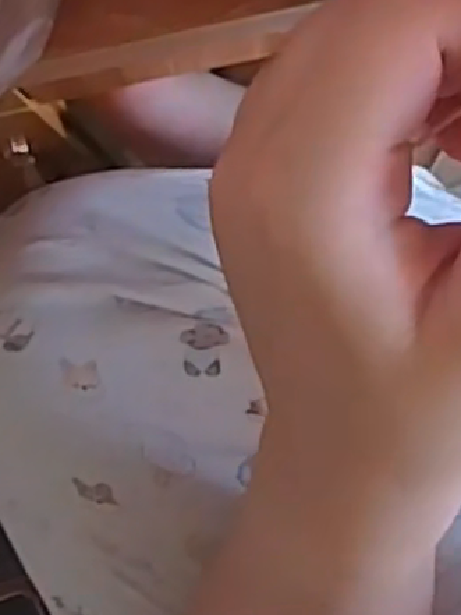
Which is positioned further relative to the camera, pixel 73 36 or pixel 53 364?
pixel 53 364

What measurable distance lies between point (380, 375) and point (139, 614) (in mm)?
281

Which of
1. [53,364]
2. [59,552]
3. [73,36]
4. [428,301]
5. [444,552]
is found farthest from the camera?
[444,552]

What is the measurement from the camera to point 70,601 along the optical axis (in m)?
0.44

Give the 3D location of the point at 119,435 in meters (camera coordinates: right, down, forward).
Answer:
(-0.046, 0.053, 0.393)

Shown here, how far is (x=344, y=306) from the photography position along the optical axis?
18.3cm

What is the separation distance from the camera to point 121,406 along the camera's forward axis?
0.39m

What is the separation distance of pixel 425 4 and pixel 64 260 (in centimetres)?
25.1

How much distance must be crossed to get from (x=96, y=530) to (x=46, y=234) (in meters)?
0.13

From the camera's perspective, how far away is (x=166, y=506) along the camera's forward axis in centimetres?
40.4

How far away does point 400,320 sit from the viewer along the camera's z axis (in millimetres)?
184

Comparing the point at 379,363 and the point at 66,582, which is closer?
the point at 379,363

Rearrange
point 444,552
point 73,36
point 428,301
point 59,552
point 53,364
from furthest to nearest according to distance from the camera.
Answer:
1. point 444,552
2. point 59,552
3. point 53,364
4. point 73,36
5. point 428,301

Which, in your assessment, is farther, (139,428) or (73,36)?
(139,428)

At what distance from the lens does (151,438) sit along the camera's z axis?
0.39 meters

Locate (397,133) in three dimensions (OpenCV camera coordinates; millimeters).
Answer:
(30, -31, 176)

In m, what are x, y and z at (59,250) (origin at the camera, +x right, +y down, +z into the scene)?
(-0.071, -0.023, 0.400)

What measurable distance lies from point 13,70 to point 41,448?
0.585 feet

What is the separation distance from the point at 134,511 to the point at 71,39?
204mm

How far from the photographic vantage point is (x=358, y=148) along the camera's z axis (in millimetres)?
176

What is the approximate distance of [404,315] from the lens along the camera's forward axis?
0.603 feet

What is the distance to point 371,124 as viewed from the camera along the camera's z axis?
17.5 cm
